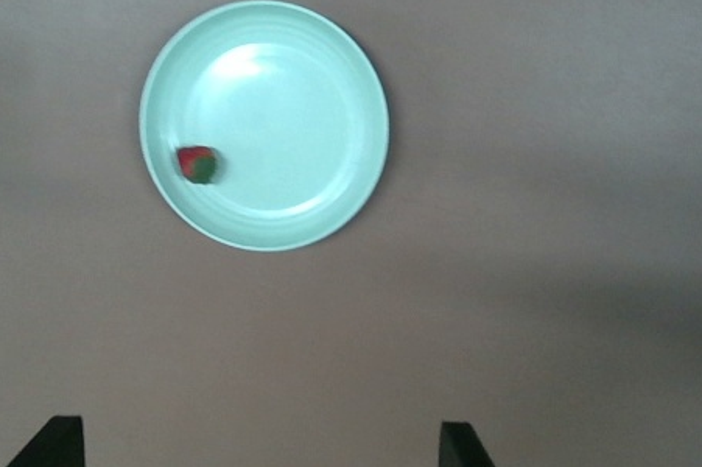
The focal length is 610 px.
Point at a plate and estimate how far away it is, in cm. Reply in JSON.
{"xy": [262, 81], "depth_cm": 49.2}
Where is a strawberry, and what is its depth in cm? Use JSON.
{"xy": [196, 159], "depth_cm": 48.8}
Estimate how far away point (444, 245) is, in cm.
52.0
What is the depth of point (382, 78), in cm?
48.9
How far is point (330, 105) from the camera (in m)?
0.492
